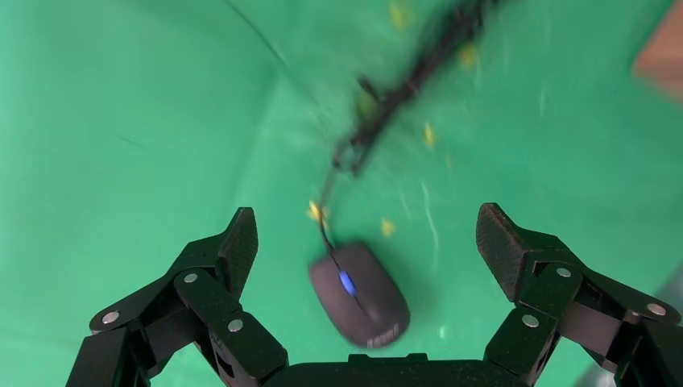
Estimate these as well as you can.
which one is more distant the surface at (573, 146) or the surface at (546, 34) The surface at (573, 146)
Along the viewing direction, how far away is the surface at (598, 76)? 26.2 centimetres
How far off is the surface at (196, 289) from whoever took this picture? 9.4 centimetres
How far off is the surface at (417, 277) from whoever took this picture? 30.8 centimetres
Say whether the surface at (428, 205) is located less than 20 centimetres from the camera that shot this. No
